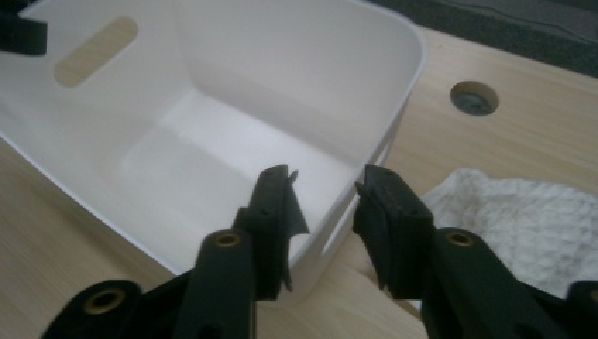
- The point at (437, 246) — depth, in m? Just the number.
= 0.064
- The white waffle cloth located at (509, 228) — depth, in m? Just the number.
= 0.232
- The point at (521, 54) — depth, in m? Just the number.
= 1.185
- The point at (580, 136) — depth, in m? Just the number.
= 0.292
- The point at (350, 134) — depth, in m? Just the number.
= 0.275
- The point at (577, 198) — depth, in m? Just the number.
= 0.231
